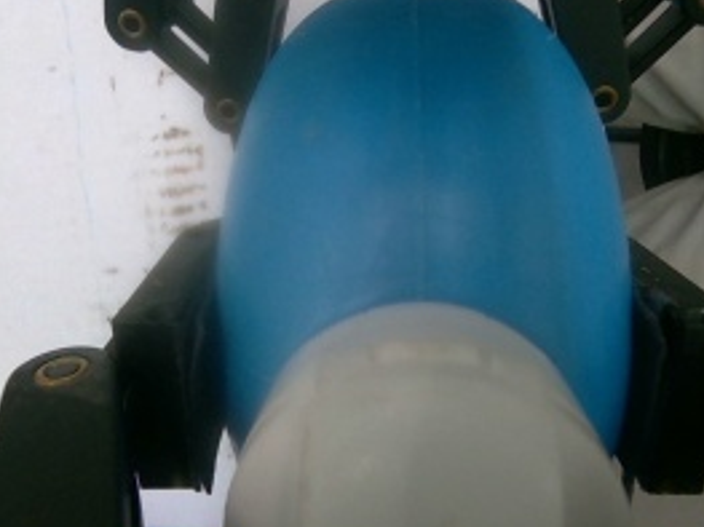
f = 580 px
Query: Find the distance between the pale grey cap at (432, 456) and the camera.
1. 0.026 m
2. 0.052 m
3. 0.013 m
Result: 2. 0.052 m
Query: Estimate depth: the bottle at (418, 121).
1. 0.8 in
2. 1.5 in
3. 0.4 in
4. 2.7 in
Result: 4. 2.7 in
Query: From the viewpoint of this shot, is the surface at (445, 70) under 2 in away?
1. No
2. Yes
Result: 1. No
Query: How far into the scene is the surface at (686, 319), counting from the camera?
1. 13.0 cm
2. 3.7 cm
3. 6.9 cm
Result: 3. 6.9 cm
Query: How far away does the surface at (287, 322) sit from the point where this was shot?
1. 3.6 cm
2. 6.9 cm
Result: 2. 6.9 cm
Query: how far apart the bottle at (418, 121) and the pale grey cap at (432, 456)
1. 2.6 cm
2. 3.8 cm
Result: 2. 3.8 cm
